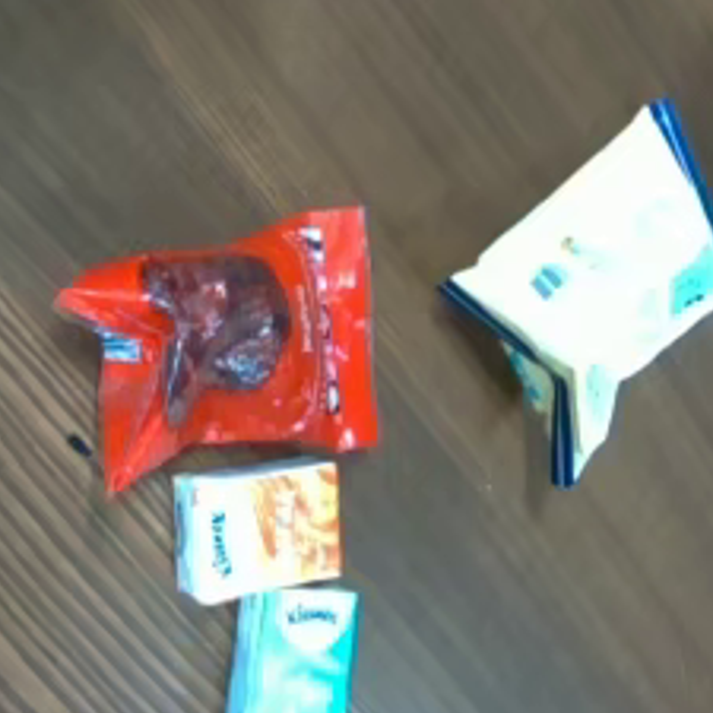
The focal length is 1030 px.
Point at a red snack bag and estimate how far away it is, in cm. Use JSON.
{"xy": [236, 324], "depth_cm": 42.6}
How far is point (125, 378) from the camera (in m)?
0.428
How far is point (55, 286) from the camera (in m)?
0.437
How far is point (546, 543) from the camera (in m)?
0.566
